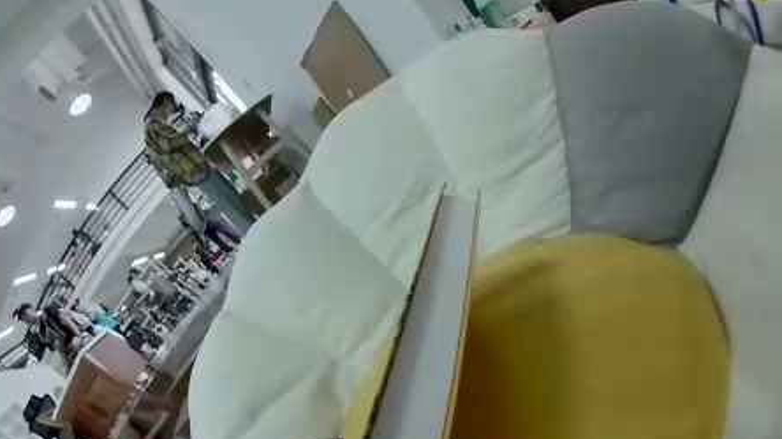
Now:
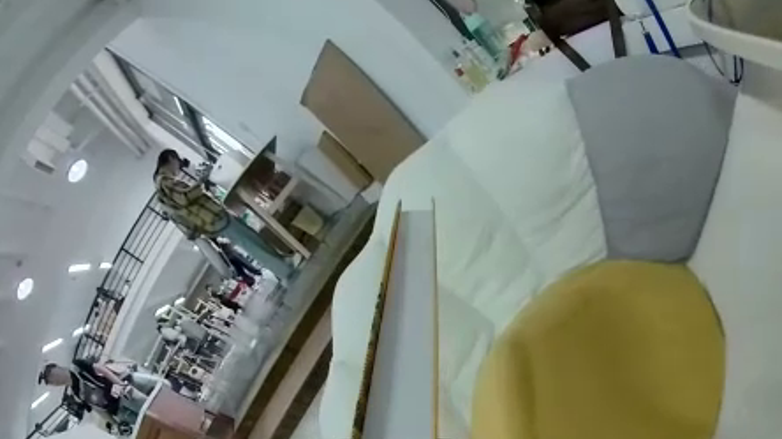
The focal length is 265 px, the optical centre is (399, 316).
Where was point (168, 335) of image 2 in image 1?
[138, 288]
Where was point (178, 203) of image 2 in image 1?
[162, 148]
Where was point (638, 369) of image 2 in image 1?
[580, 377]
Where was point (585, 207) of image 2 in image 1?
[548, 165]
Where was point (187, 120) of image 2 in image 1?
[197, 71]
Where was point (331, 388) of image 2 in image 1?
[210, 343]
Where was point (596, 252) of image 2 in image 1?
[557, 223]
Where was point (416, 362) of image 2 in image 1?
moved
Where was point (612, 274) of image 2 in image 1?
[575, 249]
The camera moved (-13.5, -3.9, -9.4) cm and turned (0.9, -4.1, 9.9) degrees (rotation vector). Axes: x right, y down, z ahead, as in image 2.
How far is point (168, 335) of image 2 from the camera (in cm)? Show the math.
In image 1: (138, 288)
Lens distortion: too large to triangulate
Depth by eye ≈ 440.0 cm
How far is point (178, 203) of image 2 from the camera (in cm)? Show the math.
In image 1: (162, 148)
Lens distortion: too large to triangulate
Depth by eye ≈ 169.1 cm
